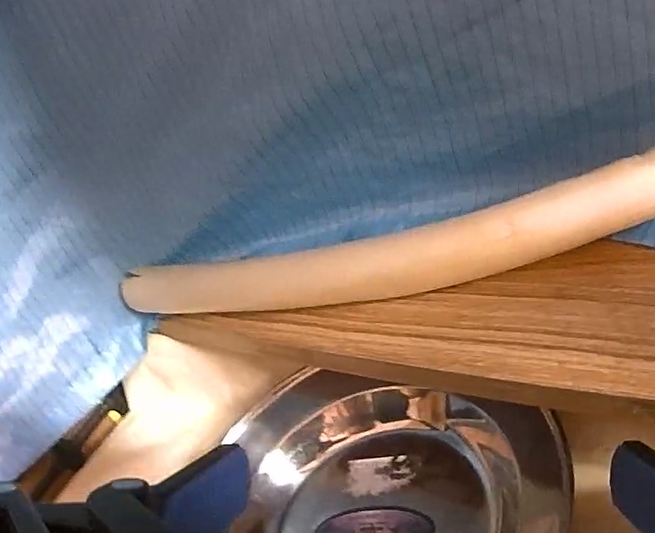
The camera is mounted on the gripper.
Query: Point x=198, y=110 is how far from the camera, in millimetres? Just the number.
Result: 214
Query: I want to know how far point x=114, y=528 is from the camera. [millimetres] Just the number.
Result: 77
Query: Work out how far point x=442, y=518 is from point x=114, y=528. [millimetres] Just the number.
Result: 149
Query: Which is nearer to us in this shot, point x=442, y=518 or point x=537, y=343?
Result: point x=537, y=343
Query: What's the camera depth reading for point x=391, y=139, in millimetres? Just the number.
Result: 202
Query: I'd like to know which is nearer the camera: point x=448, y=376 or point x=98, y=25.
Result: point x=448, y=376
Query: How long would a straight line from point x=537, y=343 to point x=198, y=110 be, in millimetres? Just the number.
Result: 149
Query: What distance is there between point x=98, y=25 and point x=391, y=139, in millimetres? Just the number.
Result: 122
